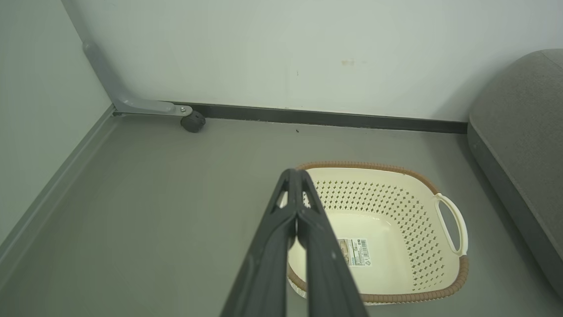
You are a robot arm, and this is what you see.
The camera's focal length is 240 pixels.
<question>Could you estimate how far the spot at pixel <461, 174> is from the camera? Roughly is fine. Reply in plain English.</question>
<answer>Roughly 0.64 meters.</answer>
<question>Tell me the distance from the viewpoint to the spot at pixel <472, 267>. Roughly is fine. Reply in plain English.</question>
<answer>0.48 meters from the camera.</answer>
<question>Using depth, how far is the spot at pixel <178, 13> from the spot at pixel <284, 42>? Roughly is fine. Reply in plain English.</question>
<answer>Estimated: 0.25 meters.</answer>
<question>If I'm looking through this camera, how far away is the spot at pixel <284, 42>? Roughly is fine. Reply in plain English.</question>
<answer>The spot at pixel <284, 42> sits about 0.58 meters away.</answer>
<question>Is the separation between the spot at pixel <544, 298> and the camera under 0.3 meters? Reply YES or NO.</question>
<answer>NO.</answer>
